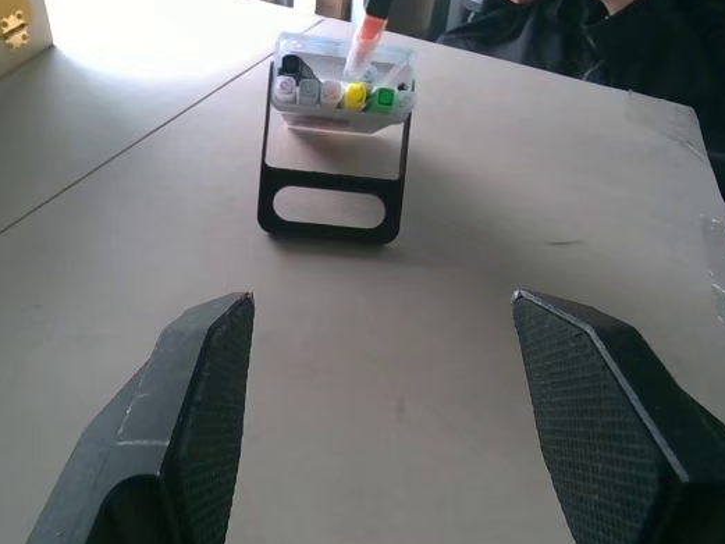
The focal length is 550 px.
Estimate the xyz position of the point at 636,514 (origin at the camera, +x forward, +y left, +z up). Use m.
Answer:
(0.064, -0.032, -0.028)

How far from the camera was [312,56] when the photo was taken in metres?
0.277

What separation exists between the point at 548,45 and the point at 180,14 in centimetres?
59.0

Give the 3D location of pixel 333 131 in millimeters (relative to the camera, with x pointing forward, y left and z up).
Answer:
(391, 21, 99)

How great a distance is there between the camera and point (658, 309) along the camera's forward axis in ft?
0.991

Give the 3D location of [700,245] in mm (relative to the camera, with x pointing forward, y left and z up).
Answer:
(358, -214, 17)

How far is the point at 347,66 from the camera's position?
27.4 cm

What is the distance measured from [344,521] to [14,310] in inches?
6.50

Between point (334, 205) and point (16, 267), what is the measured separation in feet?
0.549

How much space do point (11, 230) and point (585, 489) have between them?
284 millimetres

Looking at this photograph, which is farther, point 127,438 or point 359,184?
point 359,184

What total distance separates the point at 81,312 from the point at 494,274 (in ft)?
0.677

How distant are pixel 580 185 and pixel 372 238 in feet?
0.591

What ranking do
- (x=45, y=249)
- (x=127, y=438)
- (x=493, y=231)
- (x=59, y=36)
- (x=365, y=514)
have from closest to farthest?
(x=127, y=438)
(x=365, y=514)
(x=45, y=249)
(x=493, y=231)
(x=59, y=36)

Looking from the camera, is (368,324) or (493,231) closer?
(368,324)

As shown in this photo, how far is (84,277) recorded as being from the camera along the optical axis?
0.819ft

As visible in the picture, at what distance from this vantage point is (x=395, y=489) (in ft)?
0.647

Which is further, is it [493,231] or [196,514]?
[493,231]

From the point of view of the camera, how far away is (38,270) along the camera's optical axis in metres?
0.248

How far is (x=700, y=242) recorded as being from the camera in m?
0.361

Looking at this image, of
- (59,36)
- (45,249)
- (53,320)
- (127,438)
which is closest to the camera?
(127,438)

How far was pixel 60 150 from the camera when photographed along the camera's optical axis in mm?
324

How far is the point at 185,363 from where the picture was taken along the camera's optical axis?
0.069 m
